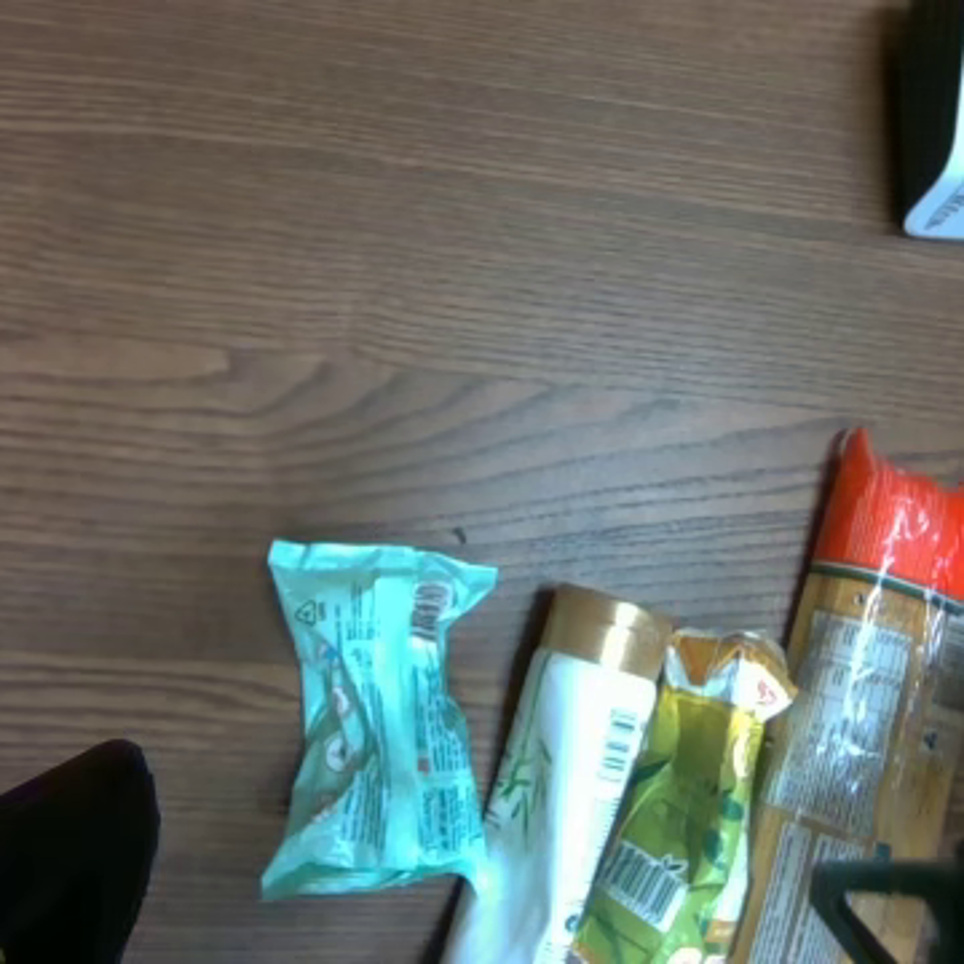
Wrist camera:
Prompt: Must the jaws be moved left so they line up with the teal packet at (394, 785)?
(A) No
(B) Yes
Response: (B)

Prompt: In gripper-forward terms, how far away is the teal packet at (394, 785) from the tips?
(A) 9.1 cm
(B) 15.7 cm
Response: (B)

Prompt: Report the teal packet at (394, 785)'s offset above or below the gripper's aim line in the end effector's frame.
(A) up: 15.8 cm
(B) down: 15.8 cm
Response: (B)

